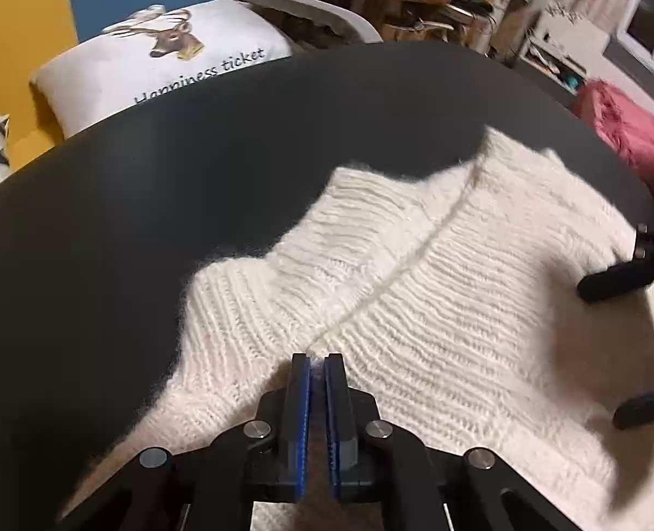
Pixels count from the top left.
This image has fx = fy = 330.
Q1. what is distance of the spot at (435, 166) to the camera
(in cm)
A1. 23.5

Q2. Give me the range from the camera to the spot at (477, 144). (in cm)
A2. 27.1

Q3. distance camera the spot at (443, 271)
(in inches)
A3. 6.0

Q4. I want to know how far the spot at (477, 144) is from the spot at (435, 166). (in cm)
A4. 7.7

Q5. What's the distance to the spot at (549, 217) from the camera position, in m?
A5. 0.189

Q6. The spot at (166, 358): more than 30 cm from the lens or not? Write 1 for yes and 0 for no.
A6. 0

